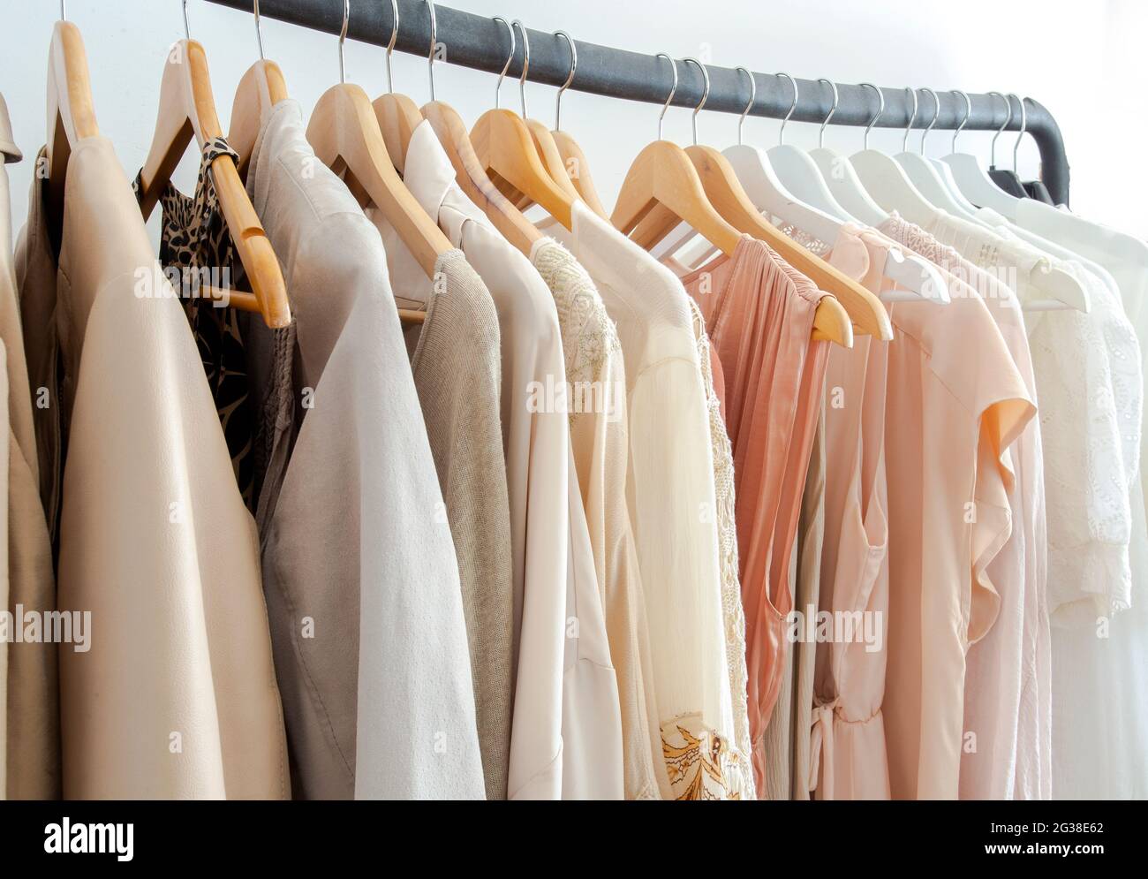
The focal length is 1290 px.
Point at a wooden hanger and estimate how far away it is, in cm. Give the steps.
Pixel: (225, 175)
Edge pixels: (168, 53), (274, 327)
Size in pixels = sqrt((274 - 168)^2 + (327 - 53)^2) = 294 px
Physical size: about 20.1 cm
Depth = focal length * physical size / size in pixels = 1290 * 20.1 / 294 = 88.2 cm
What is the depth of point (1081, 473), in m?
1.082
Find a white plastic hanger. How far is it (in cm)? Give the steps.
Pixel: (816, 217)
Edge pixels: (724, 151), (947, 300)
Size in pixels = sqrt((947 - 724)^2 + (300 - 151)^2) = 268 px
Physical size: about 24.4 cm
Depth = focal length * physical size / size in pixels = 1290 * 24.4 / 268 = 117.4 cm
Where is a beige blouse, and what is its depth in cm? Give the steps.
Pixel: (523, 454)
Edge pixels: (426, 123), (559, 794)
Size in pixels = sqrt((559 - 426)^2 + (794 - 123)^2) = 684 px
Physical size: about 43.0 cm
Depth = focal length * physical size / size in pixels = 1290 * 43.0 / 684 = 81.1 cm
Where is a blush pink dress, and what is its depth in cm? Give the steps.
Pixel: (940, 519)
Edge pixels: (926, 795), (931, 239)
Size in pixels = sqrt((931 - 926)^2 + (795 - 239)^2) = 556 px
Physical size: about 44.2 cm
Depth = focal length * physical size / size in pixels = 1290 * 44.2 / 556 = 102.6 cm
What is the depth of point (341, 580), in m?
0.777
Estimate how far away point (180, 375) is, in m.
0.725
